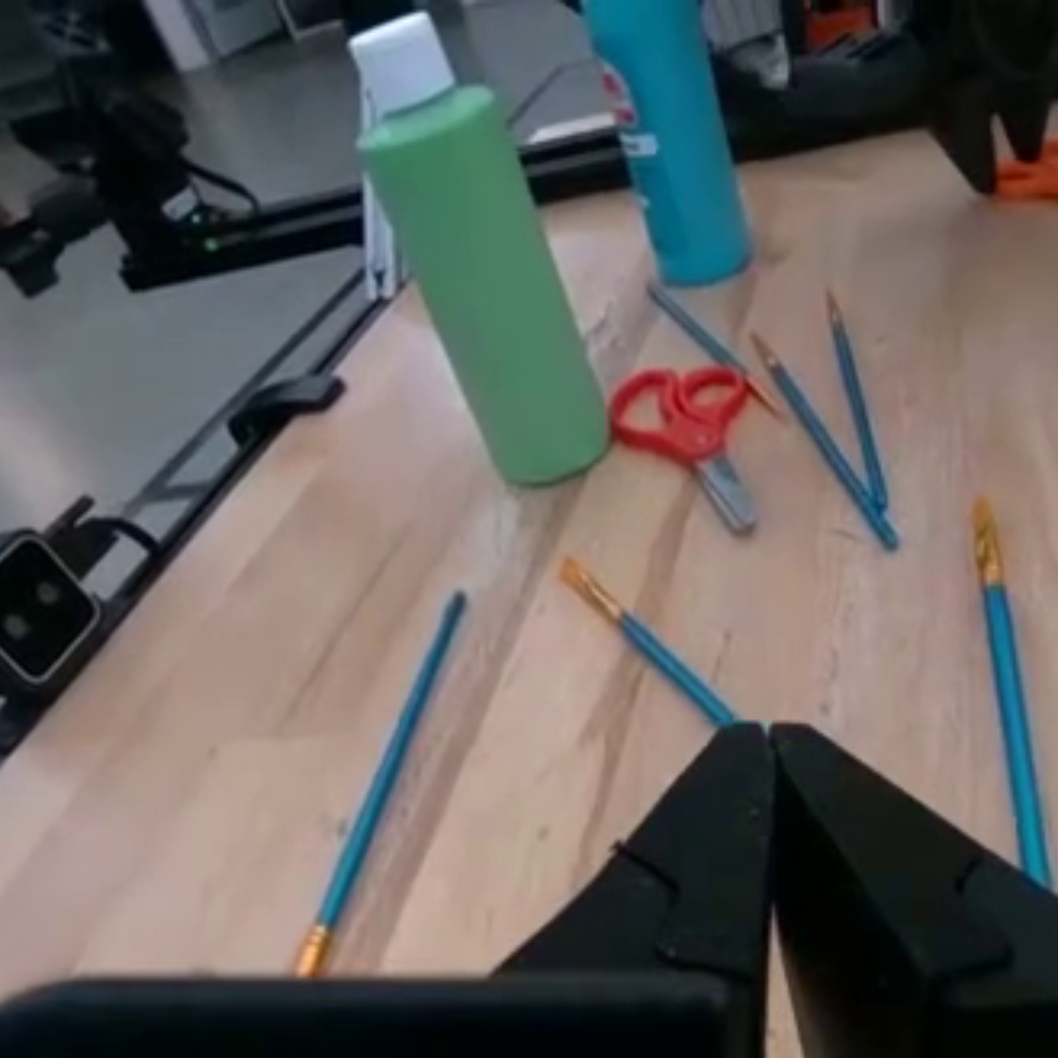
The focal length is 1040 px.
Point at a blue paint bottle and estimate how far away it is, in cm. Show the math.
Pixel: (680, 78)
Endpoints: (626, 146), (721, 126)
Size in the image = sqrt((721 - 626)**2 + (146 - 126)**2) = 97 px
Real size ~ 4.5 cm
Depth = focal length * real size / size in the image = 1040 * 4.5 / 97 = 48.2 cm
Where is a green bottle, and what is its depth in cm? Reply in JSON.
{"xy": [438, 149], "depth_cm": 33.0}
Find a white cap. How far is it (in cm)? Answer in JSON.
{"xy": [403, 62], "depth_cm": 32.4}
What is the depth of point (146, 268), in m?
0.786
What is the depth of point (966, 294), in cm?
43.5
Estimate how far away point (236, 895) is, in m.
0.283
